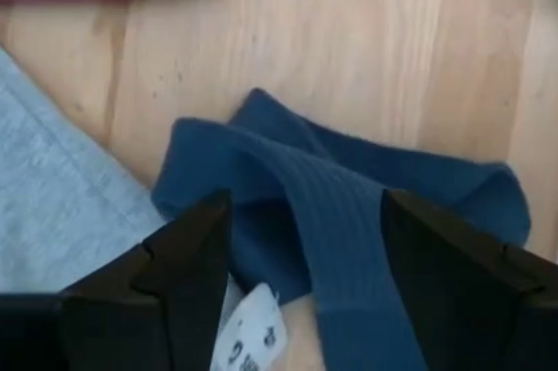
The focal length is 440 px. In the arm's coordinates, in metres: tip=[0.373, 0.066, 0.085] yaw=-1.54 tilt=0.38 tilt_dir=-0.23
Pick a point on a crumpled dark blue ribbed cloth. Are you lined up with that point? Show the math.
Crumpled dark blue ribbed cloth: pixel (348, 210)
Where the gripper would land: (285, 191)
Gap right in the image ≈ 0.025 m
Gap up in the image ≈ -0.009 m
Image right, in the arm's axes = (cos(yaw), sin(yaw)) = (cos(-1.54), sin(-1.54)) = (0.031, -1.000)
Image up, in the arm's axes = (-sin(yaw), cos(yaw)) = (1.000, 0.031)
Move = gap right × image right + gap up × image up = 0.025 × (0.031, -1.000) + (-0.009) × (1.000, 0.031) = (-0.008, -0.025) m
Target = tip + move = (0.373, 0.066) + (-0.008, -0.025) = (0.365, 0.041) m
Distance to move = √((-0.008)² + (-0.025)²) = 0.026 m
Lined up (within 0.02 m)? 0.026 ≥ 0.02, so no
